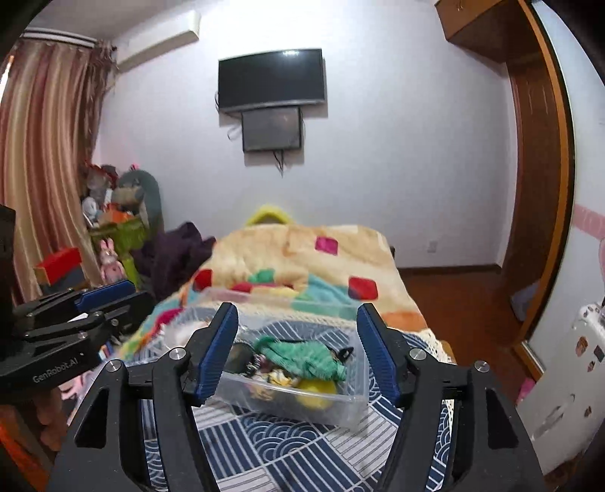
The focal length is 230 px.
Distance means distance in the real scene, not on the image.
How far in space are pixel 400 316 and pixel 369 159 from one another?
49.07 inches

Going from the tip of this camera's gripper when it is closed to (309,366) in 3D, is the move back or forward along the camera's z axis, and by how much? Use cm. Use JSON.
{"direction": "forward", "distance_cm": 7.9}

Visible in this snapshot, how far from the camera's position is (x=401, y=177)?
4.829 feet

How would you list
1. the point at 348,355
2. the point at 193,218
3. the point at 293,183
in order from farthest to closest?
the point at 193,218 → the point at 293,183 → the point at 348,355

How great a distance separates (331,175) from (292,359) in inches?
57.23

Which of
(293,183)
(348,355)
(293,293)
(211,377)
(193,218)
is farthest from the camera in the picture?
(193,218)

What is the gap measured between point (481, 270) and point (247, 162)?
224.5cm

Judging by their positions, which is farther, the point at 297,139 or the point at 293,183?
the point at 293,183

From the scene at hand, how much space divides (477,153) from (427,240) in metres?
0.864

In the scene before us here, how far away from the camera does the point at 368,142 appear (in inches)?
55.32

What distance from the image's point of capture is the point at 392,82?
121.0 cm

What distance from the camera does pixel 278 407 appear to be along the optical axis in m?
0.212

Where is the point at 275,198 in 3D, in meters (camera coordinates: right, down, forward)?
(-0.141, -0.371, 1.602)

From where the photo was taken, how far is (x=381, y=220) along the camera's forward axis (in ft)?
5.268

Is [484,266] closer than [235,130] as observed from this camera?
No

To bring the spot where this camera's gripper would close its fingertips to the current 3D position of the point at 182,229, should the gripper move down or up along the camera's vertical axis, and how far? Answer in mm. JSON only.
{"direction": "up", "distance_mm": 128}

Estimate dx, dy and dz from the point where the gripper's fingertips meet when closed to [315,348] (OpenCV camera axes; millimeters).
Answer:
(19, 65, 100)

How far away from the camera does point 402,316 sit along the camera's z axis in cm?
50.9

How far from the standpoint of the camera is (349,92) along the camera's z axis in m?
1.280

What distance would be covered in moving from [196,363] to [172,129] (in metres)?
1.902

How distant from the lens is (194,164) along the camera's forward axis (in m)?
1.533

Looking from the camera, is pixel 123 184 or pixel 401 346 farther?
pixel 123 184

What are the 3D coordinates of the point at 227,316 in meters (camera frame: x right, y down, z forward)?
(-0.032, 0.030, 0.102)

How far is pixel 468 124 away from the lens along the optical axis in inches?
48.76

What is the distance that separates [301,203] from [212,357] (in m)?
1.572

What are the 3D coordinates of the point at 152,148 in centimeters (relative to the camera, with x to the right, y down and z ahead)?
(-115.2, -82.3, 149.1)

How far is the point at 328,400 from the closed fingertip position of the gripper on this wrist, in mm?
121
